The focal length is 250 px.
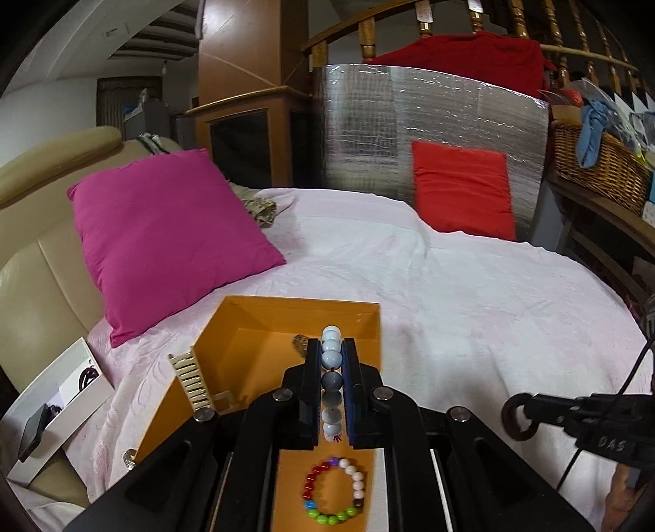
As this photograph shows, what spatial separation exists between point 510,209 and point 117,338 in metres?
1.173

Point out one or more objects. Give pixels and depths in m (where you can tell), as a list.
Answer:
- orange box (286,315): 0.314 m
- phone (34,432)
- magenta pillow (163,233): 0.361 m
- red cushion (462,192): 0.768 m
- wicker basket (614,171)
- multicoloured bead bracelet (333,492)

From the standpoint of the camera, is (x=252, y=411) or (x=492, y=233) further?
(x=492, y=233)

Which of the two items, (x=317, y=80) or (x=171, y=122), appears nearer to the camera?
(x=317, y=80)

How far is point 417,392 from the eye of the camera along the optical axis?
9.65 inches

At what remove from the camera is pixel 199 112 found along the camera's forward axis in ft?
2.554

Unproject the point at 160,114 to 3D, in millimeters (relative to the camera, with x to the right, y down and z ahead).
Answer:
(-2754, -2576, 2947)

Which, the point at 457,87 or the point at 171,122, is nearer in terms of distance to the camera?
the point at 457,87

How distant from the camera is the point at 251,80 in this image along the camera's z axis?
70.9cm

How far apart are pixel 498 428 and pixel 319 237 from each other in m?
0.537

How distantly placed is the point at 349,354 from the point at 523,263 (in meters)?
0.637

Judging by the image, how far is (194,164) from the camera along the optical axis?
47.6cm

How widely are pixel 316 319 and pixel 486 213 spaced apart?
75.6 centimetres

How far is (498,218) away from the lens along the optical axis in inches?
28.77

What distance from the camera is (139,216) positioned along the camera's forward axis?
1.119ft

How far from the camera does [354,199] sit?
0.691 m

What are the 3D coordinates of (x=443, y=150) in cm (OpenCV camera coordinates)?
(44.5, -45.2, 82.7)

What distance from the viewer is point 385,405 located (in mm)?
69
